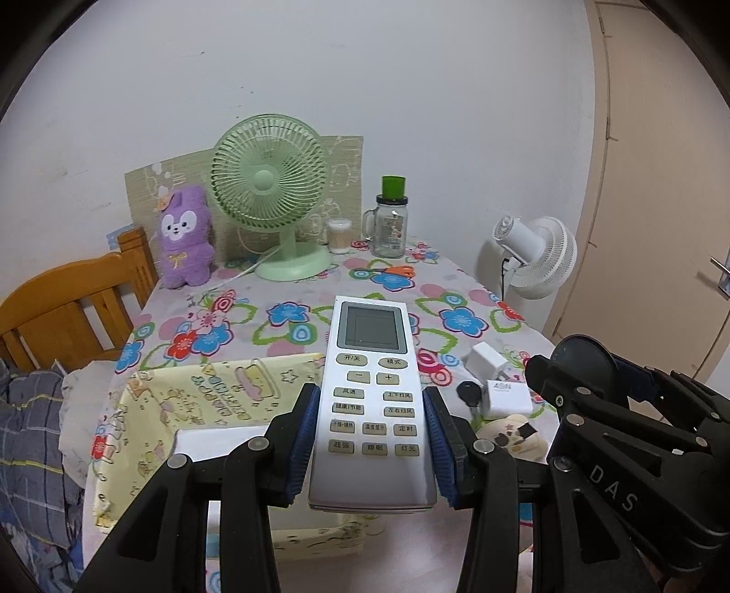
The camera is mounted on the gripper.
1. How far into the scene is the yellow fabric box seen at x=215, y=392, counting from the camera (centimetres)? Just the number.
22.4
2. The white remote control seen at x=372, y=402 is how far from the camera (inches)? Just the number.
4.3
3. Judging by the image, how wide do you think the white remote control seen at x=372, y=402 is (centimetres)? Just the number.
4.2
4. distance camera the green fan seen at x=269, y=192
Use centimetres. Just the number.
39.7
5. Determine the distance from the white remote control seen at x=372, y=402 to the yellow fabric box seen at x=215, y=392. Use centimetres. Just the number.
18.6
